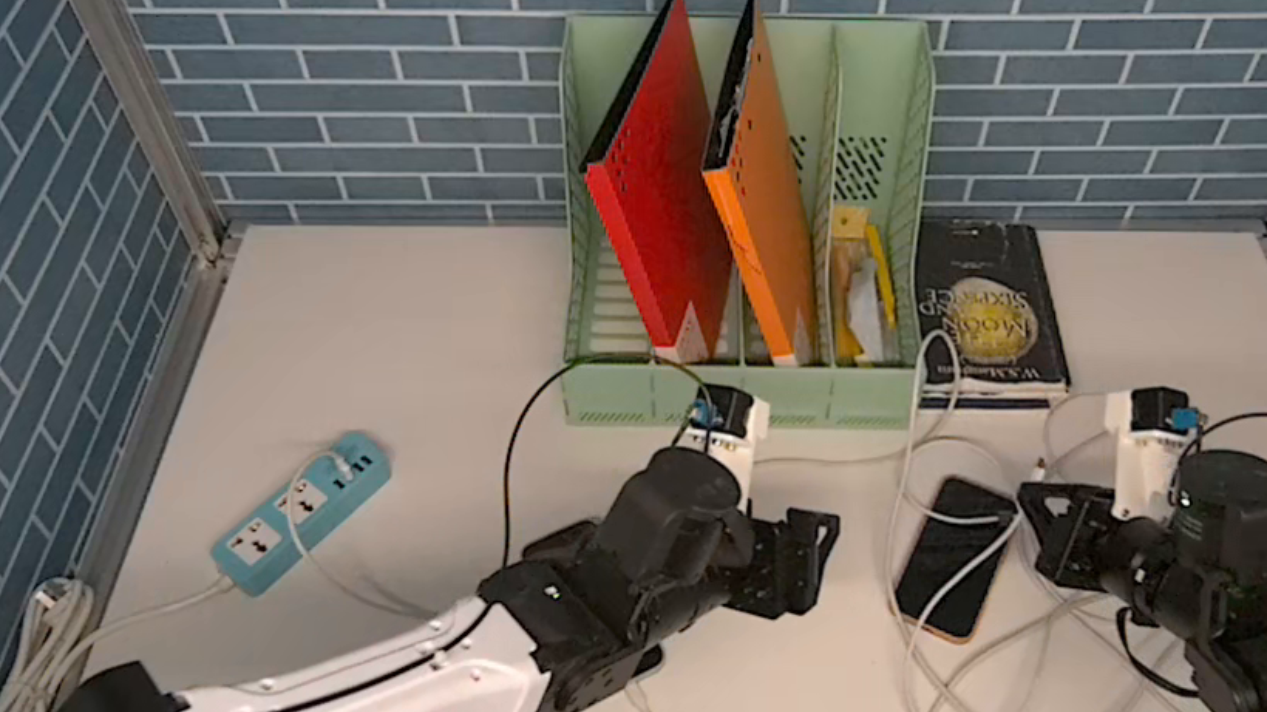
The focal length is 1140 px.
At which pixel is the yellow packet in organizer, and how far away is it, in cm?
(862, 294), 111.9 cm
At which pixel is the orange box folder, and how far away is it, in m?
(751, 170), 0.911 m
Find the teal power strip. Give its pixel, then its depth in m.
(258, 547), 0.955 m
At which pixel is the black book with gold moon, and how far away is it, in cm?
(981, 286), 115.2 cm
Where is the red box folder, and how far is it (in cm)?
(654, 183), 86.0 cm
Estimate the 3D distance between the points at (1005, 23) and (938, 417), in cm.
37.7
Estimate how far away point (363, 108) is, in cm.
115.4
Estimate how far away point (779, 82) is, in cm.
106.7
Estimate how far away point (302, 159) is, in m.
1.205
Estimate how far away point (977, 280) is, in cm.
116.0
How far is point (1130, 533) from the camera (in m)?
0.753
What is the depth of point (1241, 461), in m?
0.687
